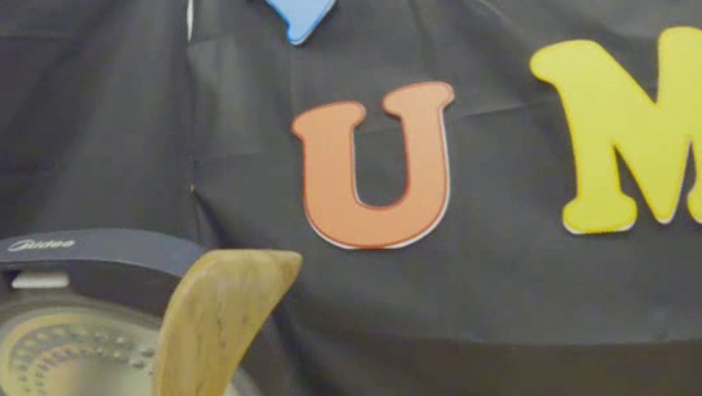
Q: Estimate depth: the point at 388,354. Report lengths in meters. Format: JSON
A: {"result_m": 0.718}
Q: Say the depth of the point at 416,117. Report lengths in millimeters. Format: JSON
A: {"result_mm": 711}
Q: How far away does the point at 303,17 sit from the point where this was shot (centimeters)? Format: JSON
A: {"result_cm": 84.5}
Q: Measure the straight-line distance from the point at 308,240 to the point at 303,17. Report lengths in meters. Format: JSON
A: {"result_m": 0.518}
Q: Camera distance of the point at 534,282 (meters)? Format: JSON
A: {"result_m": 0.599}
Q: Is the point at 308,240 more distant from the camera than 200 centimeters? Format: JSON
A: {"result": false}
